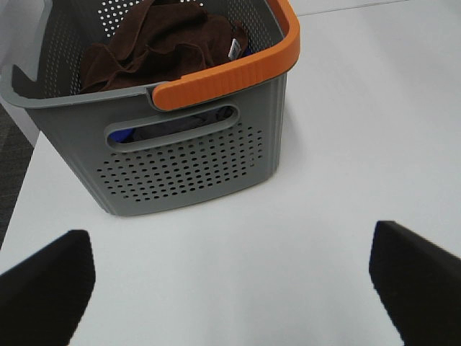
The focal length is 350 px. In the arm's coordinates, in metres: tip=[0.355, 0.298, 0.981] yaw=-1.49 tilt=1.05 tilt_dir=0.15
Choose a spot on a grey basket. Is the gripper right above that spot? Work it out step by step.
Grey basket: at (223, 76)
Going straight down, the gripper lands: below the picture
Offset right in the picture ≈ -0.011 m
Offset up in the picture ≈ 0.178 m
Picture right, in the arm's axes = (cos(yaw), sin(yaw)) = (cos(-1.49), sin(-1.49)) = (0.081, -0.997)
Picture up, in the arm's axes = (-sin(yaw), cos(yaw)) = (0.997, 0.081)
Move = offset right · picture right + offset up · picture up = -0.011 · (0.081, -0.997) + 0.178 · (0.997, 0.081) = (0.177, 0.025) m
New position = tip + move = (0.355, 0.298) + (0.177, 0.025) = (0.532, 0.323) m
Distance to move = √(0.177² + 0.025²) = 0.179 m
Lined up (within 0.02 m)? 0.179 ≥ 0.02, so no
